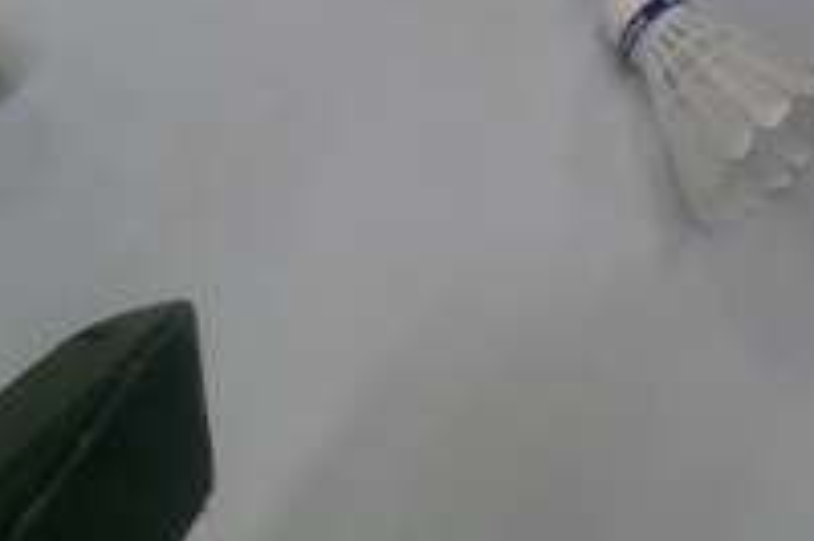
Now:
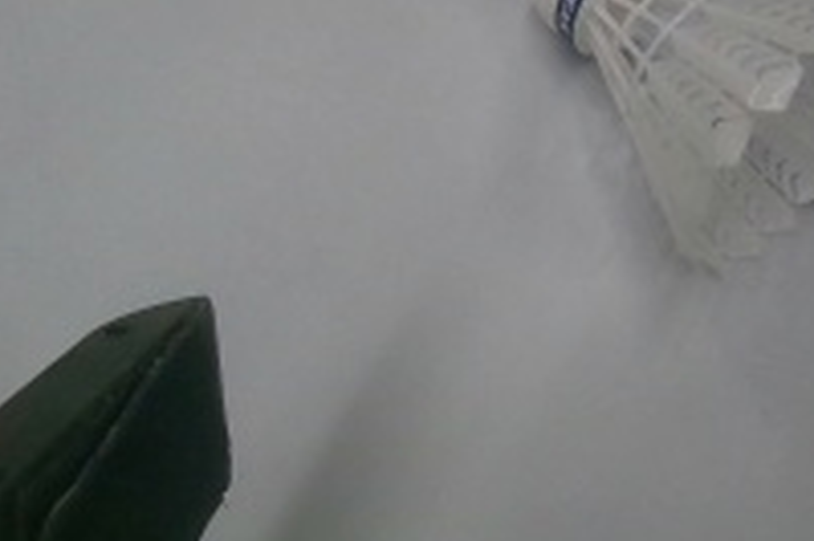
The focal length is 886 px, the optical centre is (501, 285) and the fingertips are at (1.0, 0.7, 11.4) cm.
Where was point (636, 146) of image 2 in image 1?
[667, 136]
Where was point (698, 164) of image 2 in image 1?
[717, 155]
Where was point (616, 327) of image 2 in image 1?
[640, 259]
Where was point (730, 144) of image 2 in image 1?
[740, 145]
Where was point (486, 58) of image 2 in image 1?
[565, 59]
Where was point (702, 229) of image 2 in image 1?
[706, 199]
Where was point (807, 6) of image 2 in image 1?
[797, 61]
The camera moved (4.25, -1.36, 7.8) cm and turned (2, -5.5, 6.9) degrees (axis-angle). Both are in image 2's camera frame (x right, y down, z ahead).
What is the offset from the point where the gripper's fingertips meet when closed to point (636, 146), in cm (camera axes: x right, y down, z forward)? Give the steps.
Match in image 1: (667, 136)
Lens distortion: small
Corrected for the turn = (667, 136) rotated by (-2, 5.5, -6.9) degrees = (738, 140)
Disparity in x = 738 − 636 = 102 px
Pixels from centre = 738 − 501 = 237 px
Depth = (focal length × move right − pixels from centre × move ahead) / disparity = (886 × 4.25 − 237 × 7.8) / 102 = (3765.5 − 1848.6) / 102 = 1916.9 / 102 = 18.8 cm
Right of the camera = (x − centre x) × depth / focal length = (636 − 501) × 18.8 / 886 = 2.9 cm
Down from the camera = (y − centre y) × depth / focal length = (146 − 285) × 18.8 / 886 = -2.9 cm
From the fingertips = (right, down, depth) − fingertips = (2.9, -2.9, 18.8) − (1.0, 0.7, 11.4) = (1.9, -3.6, 7.4) cm
Between the fingers? no
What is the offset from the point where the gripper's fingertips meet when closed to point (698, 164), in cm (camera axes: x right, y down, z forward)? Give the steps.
Match in image 1: (717, 155)
Lens distortion: small
Corrected for the turn = (717, 155) rotated by (-2, 5.5, -6.9) degrees = (792, 153)
Disparity in x = 792 − 698 = 94 px
Pixels from centre = 792 − 501 = 291 px
Depth = (focal length × move right − pixels from centre × move ahead) / disparity = (886 × 4.25 − 291 × 7.8) / 94 = (3765.5 − 2269.8) / 94 = 1495.7 / 94 = 15.9 cm
Right of the camera = (x − centre x) × depth / focal length = (698 − 501) × 15.9 / 886 = 3.5 cm
Down from the camera = (y − centre y) × depth / focal length = (164 − 285) × 15.9 / 886 = -2.2 cm
From the fingertips = (right, down, depth) − fingertips = (3.5, -2.2, 15.9) − (1.0, 0.7, 11.4) = (2.5, -2.9, 4.5) cm
Between the fingers? no
